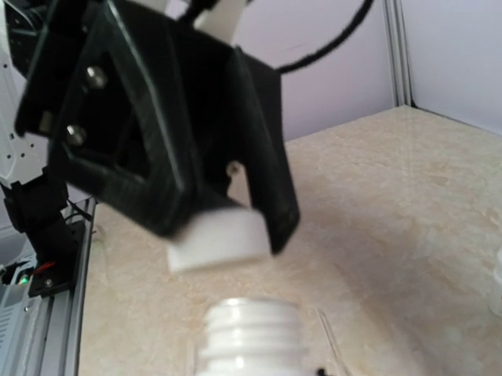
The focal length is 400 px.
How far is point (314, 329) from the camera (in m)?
0.358
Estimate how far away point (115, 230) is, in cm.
63.1
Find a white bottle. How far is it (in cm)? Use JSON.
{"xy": [253, 334], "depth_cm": 7.8}
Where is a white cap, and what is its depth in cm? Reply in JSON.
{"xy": [230, 234], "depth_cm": 8.9}
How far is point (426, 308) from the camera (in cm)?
34.5
